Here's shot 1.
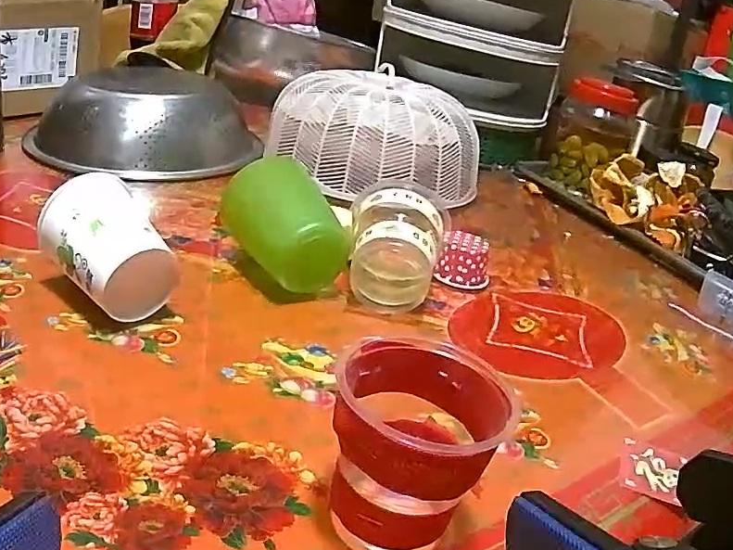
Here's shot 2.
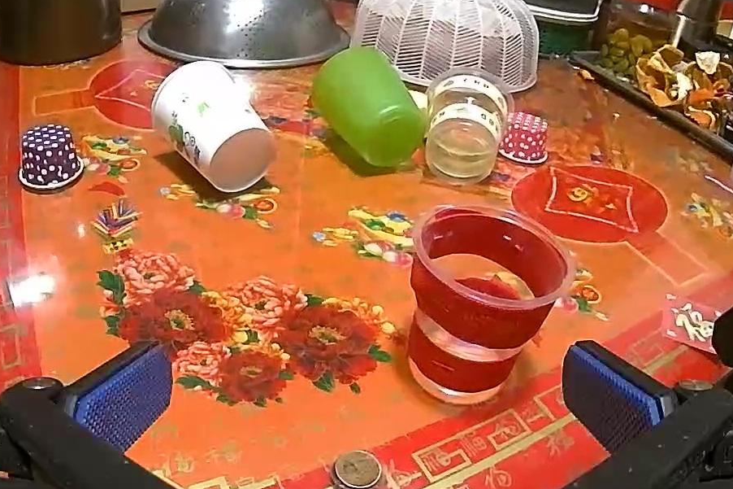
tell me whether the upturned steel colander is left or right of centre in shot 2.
left
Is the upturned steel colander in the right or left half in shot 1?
left
